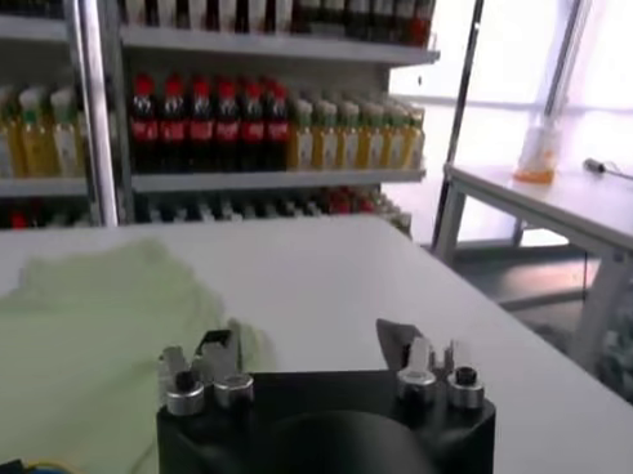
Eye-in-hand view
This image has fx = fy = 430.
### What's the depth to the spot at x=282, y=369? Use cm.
Around 37.8 centimeters.

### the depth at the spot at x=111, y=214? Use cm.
Somewhere near 101.7 centimeters.

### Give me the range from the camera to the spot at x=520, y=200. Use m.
0.990 meters or so.

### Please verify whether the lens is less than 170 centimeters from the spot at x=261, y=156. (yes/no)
Yes

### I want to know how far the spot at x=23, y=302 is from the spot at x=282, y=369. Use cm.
Close to 28.2 centimeters.

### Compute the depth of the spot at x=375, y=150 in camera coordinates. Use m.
1.312 meters or so.

